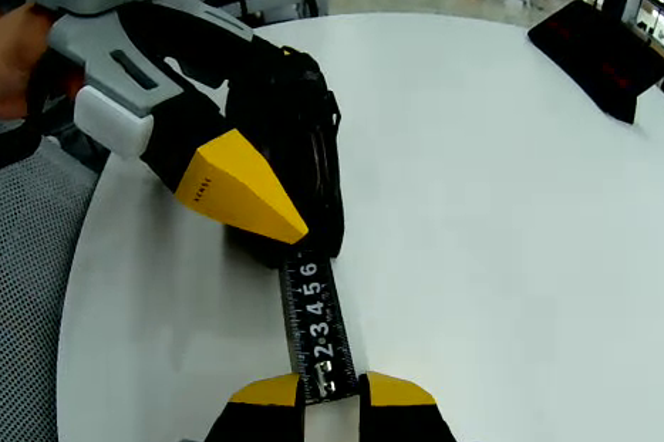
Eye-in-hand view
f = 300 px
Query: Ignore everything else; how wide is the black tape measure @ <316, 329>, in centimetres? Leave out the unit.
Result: 2.4
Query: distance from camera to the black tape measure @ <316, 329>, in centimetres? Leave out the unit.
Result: 12.5
